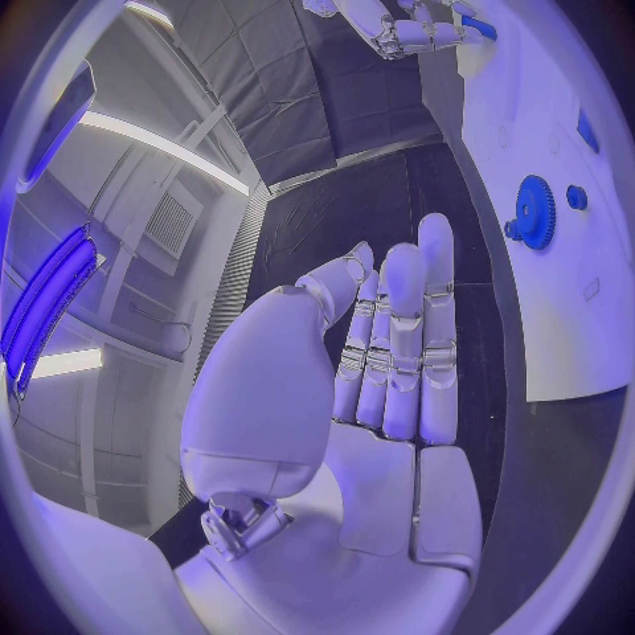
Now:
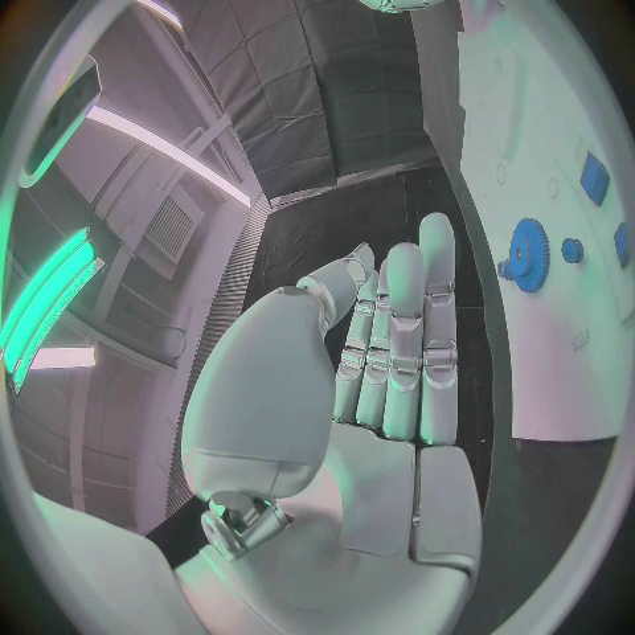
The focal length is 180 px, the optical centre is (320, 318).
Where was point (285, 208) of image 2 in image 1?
[284, 193]
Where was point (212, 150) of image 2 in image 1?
[208, 142]
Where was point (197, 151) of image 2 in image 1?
[193, 144]
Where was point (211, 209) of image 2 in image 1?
[209, 202]
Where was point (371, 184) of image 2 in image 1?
[371, 164]
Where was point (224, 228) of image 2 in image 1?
[224, 219]
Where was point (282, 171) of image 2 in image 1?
[280, 156]
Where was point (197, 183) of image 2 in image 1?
[195, 177]
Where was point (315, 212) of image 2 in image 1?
[315, 195]
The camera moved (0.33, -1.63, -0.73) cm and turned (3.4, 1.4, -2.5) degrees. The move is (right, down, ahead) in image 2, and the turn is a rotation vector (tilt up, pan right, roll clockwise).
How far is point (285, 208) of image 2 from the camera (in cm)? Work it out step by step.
In image 1: (284, 193)
Lens distortion: too large to triangulate
Estimated depth ≈ 137.9 cm
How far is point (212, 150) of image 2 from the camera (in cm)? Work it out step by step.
In image 1: (208, 142)
Lens distortion: too large to triangulate
Estimated depth ≈ 176.7 cm
